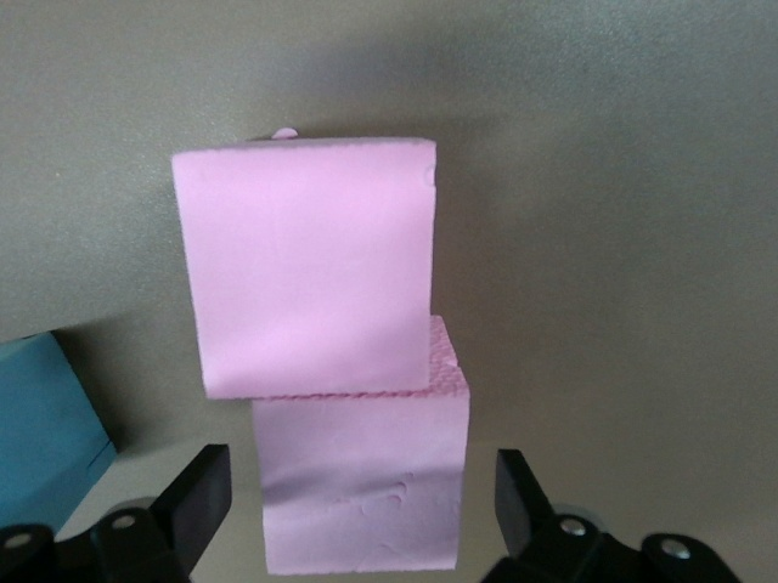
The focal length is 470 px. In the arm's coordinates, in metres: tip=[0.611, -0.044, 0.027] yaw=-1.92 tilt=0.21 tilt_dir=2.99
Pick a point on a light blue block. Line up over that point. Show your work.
Light blue block: at (57, 450)
Spot straight below the gripper: (363, 474)
Gap right in the image ≈ -0.109 m
Gap up in the image ≈ 0.008 m
Image right, in the arm's axes = (cos(yaw), sin(yaw)) = (cos(-1.92), sin(-1.92)) = (-0.342, -0.940)
Image up, in the arm's axes = (-sin(yaw), cos(yaw)) = (0.940, -0.342)
Move = gap right * image right + gap up * image up = -0.109 * (-0.342, -0.940) + 0.008 * (0.940, -0.342) = (0.045, 0.100) m
Target = tip + move = (0.611, -0.044) + (0.045, 0.100) = (0.656, 0.056) m
Distance to move = sqrt(0.045^2 + 0.100^2) = 0.110 m
Lined up already (within 0.02 m)? 0.110 >= 0.02, so no
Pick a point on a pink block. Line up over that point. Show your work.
Pink block: at (309, 231)
Spot straight below the gripper: (363, 474)
Gap right in the image ≈ -0.009 m
Gap up in the image ≈ 0.090 m
Image right, in the arm's axes = (cos(yaw), sin(yaw)) = (cos(-1.92), sin(-1.92)) = (-0.342, -0.940)
Image up, in the arm's axes = (-sin(yaw), cos(yaw)) = (0.940, -0.342)
Move = gap right * image right + gap up * image up = -0.009 * (-0.342, -0.940) + 0.090 * (0.940, -0.342) = (0.088, -0.022) m
Target = tip + move = (0.611, -0.044) + (0.088, -0.022) = (0.699, -0.066) m
Distance to move = sqrt(0.088^2 + (-0.022)^2) = 0.091 m
Lined up already (within 0.02 m)? 0.091 >= 0.02, so no
